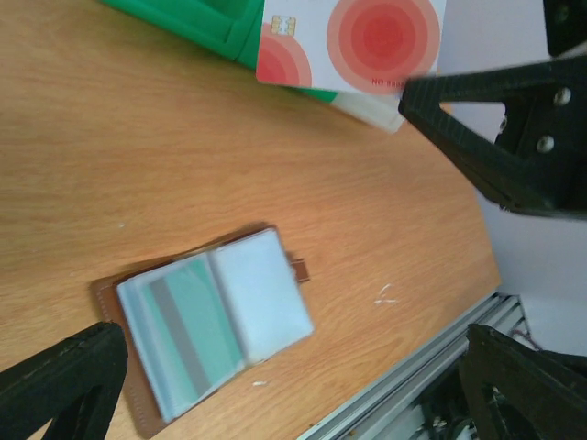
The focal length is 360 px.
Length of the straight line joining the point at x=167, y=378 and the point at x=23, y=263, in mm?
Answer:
About 111 mm
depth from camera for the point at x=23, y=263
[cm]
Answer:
About 20.8 cm
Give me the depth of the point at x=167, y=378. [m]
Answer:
About 0.229 m
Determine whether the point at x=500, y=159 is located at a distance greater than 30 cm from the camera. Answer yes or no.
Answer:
No
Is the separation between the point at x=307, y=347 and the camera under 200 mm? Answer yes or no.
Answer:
No
